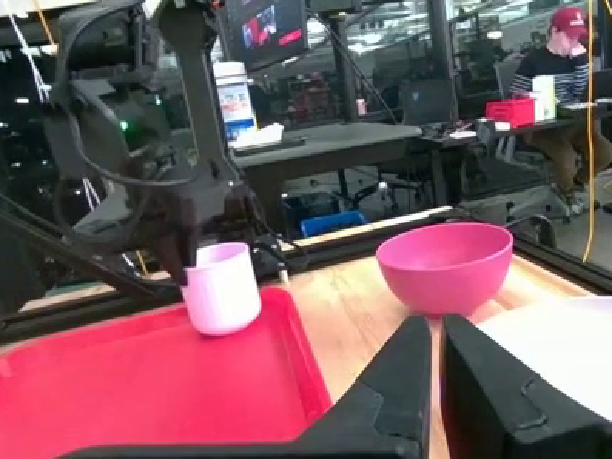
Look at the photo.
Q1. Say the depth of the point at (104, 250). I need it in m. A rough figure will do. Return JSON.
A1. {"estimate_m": 0.51}

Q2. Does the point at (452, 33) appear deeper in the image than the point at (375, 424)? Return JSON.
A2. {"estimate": true}

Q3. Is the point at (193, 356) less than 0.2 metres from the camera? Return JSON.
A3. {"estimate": false}

